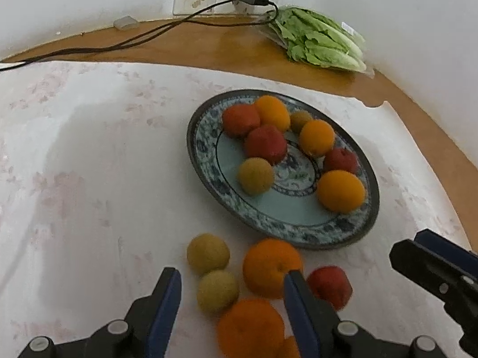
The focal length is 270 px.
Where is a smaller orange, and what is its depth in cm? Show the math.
Location: (317, 138)
Edges: (304, 125), (329, 150)
Size in pixels = √((329 − 304)² + (150 − 125)²) = 35 px
Actual size ≈ 3.1 cm
Depth = focal length × actual size / size in pixels = 270 × 3.1 / 35 = 23.9 cm
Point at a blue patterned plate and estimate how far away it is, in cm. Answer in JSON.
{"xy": [289, 213], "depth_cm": 20.1}
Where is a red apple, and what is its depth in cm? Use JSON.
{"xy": [329, 283], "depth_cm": 15.1}
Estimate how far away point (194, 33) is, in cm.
37.2
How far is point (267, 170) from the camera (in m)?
0.190
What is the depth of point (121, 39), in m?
0.318
